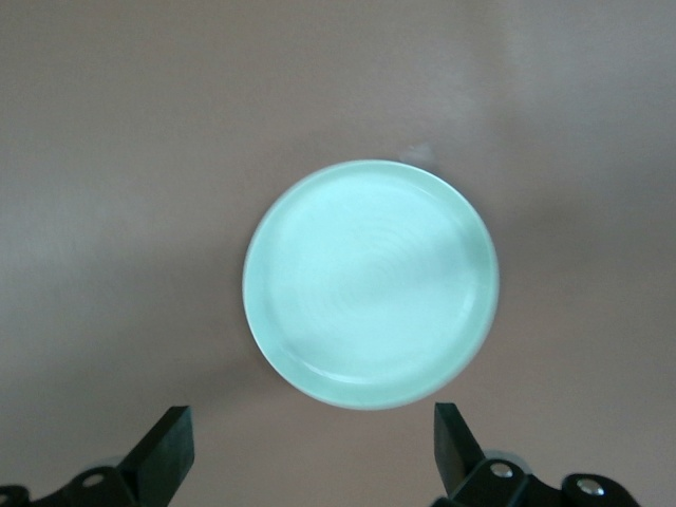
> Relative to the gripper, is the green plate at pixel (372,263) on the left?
no
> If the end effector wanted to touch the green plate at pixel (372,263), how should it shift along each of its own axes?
3.3 centimetres to the right / 4.5 centimetres up / 15.0 centimetres forward
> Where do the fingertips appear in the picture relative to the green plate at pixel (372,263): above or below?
below
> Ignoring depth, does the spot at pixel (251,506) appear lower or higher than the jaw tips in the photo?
lower
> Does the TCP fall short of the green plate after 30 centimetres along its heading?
no
